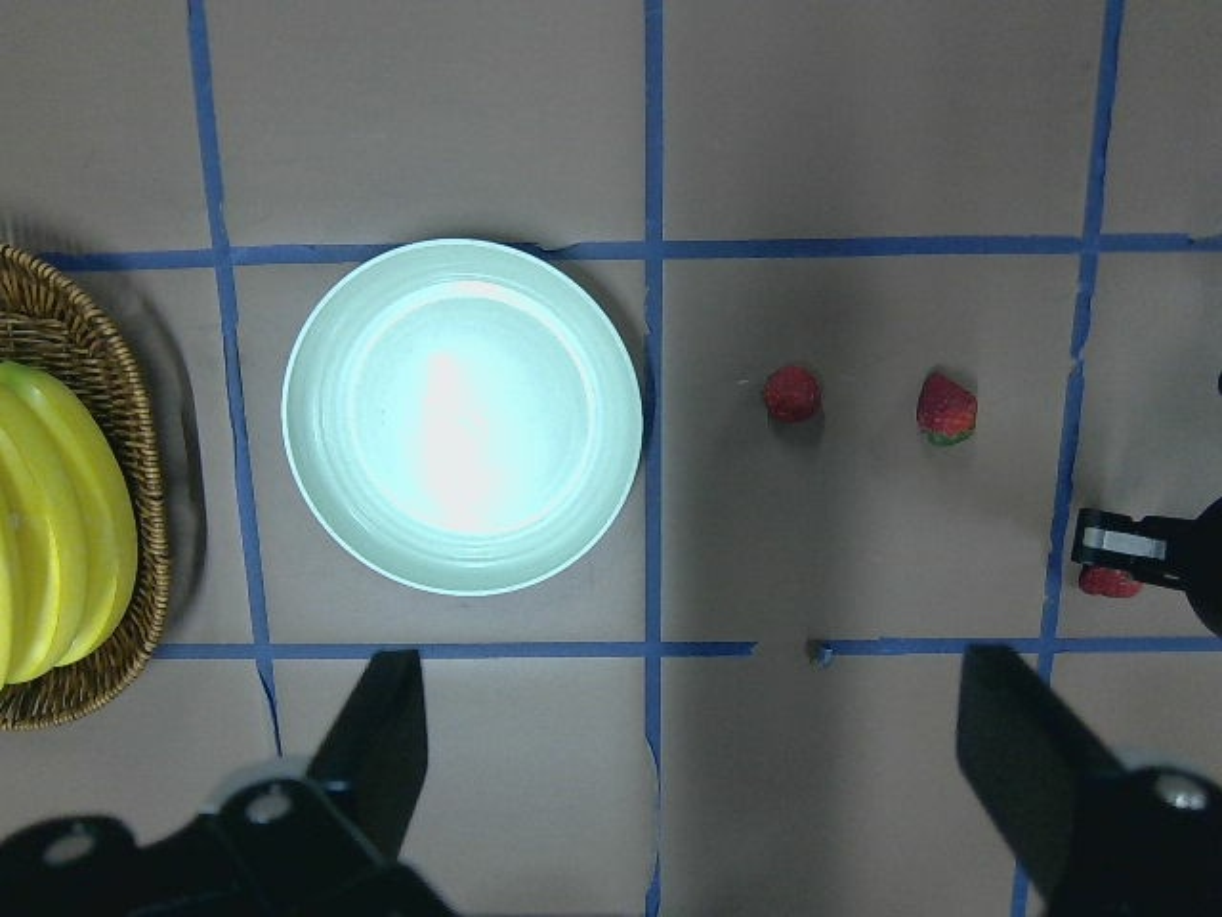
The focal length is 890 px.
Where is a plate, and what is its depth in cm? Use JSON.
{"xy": [463, 419], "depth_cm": 50.1}
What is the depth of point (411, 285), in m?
0.48
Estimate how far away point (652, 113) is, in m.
0.47
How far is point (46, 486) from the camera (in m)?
0.44
